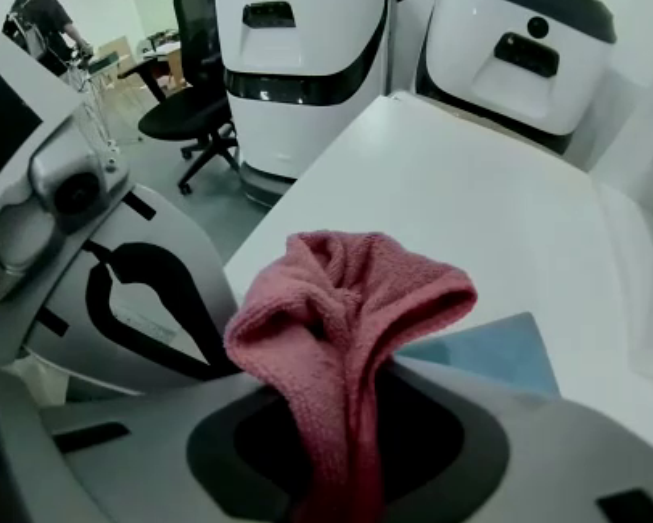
[INFO] the point at (354, 16) camera distance: 48.9 cm
[INFO] the point at (499, 68) camera distance: 42.4 cm
[INFO] greater camera distance (the point at (351, 300), the point at (476, 271)): the point at (476, 271)
[INFO] the point at (404, 118) depth: 29.7 cm
[INFO] distance camera to the point at (182, 216): 11.9 cm
[INFO] the point at (354, 16) distance from the point at (499, 68): 42.1 cm
[INFO] the point at (523, 105) depth estimate: 45.4 cm
[INFO] distance from the point at (351, 300) to the point at (182, 216): 9.7 cm
